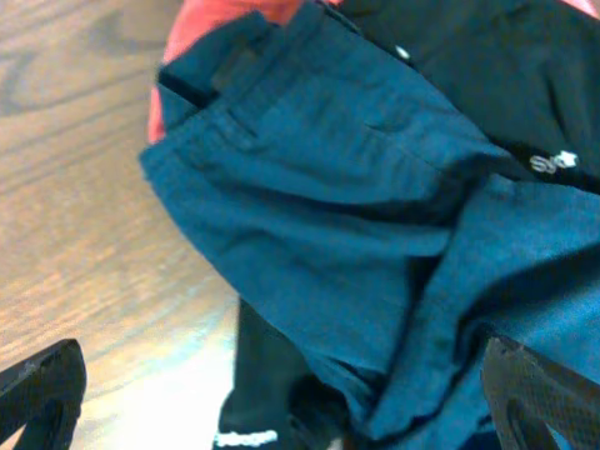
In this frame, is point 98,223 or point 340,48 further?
point 98,223

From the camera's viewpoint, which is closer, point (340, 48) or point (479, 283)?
point (479, 283)

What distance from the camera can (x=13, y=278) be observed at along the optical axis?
1.004 ft

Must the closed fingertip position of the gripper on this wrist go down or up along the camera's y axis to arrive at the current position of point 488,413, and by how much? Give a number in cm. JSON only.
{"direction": "down", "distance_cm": 7.8}

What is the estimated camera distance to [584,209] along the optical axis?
275 mm

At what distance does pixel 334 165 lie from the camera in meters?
0.274

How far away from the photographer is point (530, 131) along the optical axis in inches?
12.76

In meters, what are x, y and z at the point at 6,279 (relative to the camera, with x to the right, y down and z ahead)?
(-0.231, 0.043, 0.306)

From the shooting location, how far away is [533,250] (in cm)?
26.7

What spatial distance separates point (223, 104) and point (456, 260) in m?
0.178

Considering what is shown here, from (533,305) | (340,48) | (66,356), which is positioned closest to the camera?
(66,356)

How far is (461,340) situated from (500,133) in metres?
0.169

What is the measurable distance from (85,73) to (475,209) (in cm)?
30.9

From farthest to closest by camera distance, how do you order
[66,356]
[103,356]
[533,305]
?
[103,356] > [533,305] > [66,356]

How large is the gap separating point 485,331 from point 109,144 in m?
0.300

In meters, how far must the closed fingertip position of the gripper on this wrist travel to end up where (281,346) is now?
0.229

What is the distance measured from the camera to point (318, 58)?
0.911 feet

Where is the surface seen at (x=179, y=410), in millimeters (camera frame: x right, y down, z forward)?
(-95, 146, 313)

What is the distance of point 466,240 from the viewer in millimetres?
264

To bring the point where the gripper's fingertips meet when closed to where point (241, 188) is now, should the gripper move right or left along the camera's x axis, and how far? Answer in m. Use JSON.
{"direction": "left", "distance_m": 0.032}

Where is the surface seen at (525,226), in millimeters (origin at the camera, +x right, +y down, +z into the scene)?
(147, 1, 270)

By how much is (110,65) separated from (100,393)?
26.0cm

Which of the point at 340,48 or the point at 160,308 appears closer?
the point at 340,48

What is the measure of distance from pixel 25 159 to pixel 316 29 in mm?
246

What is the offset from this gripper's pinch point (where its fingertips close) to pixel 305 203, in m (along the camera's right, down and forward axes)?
(0.008, -0.049, 0.172)

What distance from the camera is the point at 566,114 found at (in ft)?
1.072

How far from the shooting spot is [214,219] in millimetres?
256
